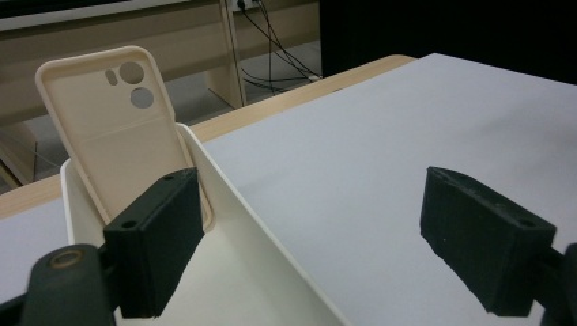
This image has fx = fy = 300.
Quick one: the spot at (51, 179) or the spot at (438, 300), which is farther out from the camera? Answer: spot at (51, 179)
What is the depth value of the spot at (351, 95) (cm)? Digits only. Answer: 48.9
From where this photo was taken, how far away is the spot at (259, 98) (cm)? Digits only. Answer: 202.6
